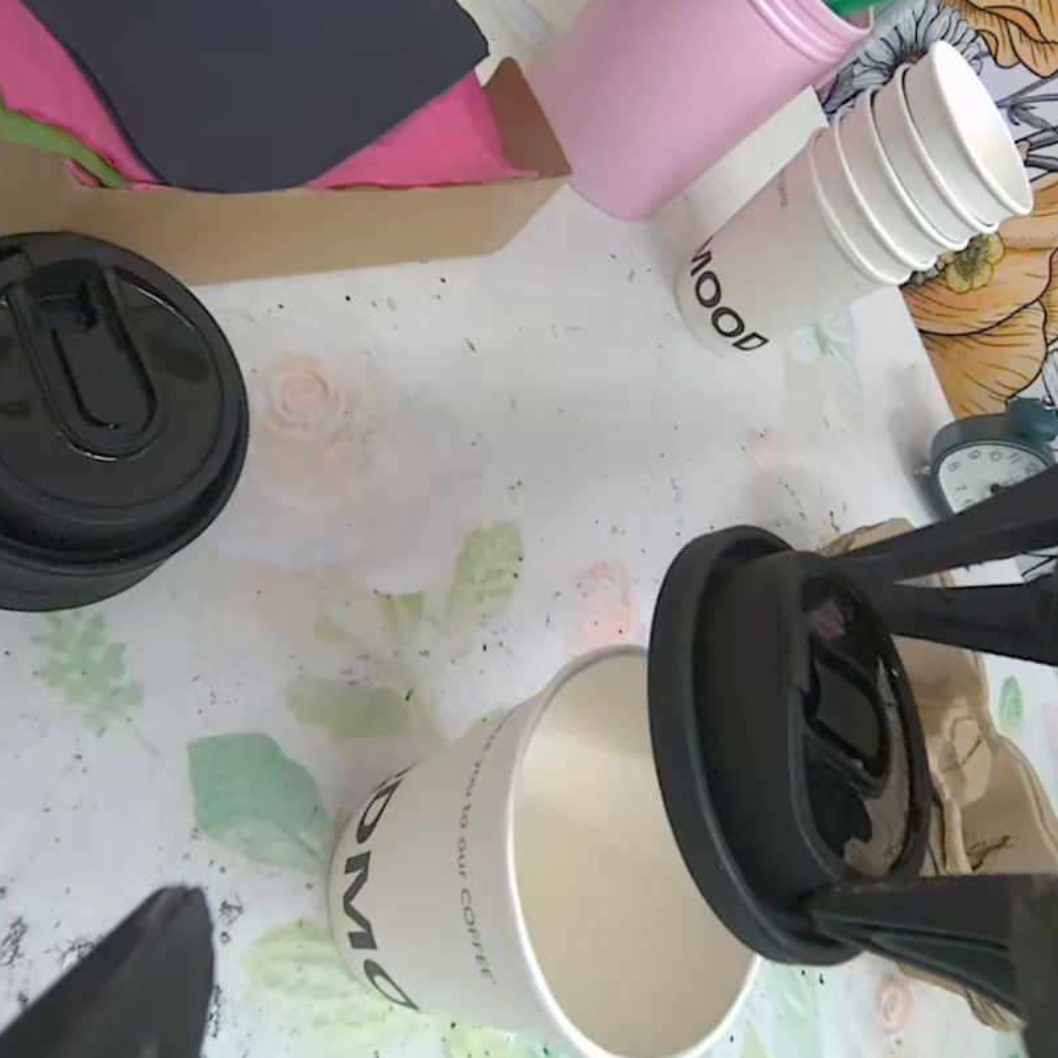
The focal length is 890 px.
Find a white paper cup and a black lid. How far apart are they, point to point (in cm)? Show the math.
White paper cup: at (778, 269), depth ≈ 46.6 cm
Black lid: at (49, 394), depth ≈ 21.1 cm
Difference across the image ≈ 23.0 cm
Depth difference = 46.6 − 21.1 = 25.5 cm
Straight-line distance = √(difference across the image² + depth difference²) = √(23.0² + 25.5²) = 34.3 cm
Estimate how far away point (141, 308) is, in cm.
22.9
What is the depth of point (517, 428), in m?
0.373
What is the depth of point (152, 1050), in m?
0.084
